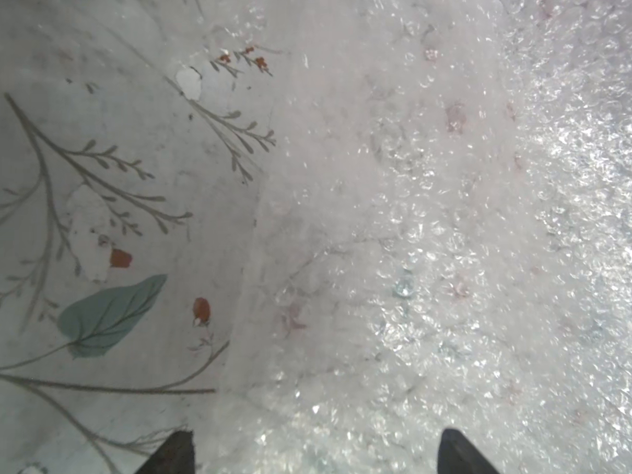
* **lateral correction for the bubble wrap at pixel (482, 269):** right
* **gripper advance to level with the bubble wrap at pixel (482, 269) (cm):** 8.4
